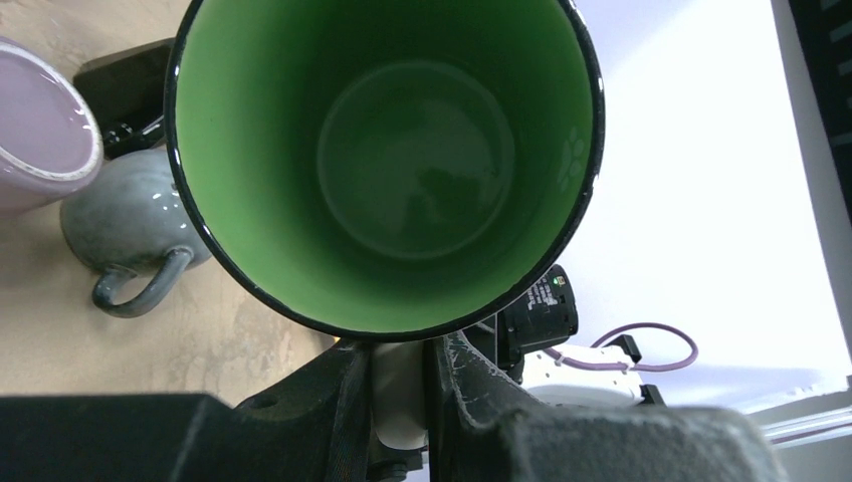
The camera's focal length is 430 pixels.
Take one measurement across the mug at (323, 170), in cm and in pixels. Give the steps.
Actual size ≈ 9.7 cm
Opposite edges: (173, 170), (598, 170)
Size in pixels = 598 − 173 = 425 px
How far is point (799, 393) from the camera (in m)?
0.860
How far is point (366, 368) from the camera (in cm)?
9.4
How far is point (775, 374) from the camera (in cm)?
85.4
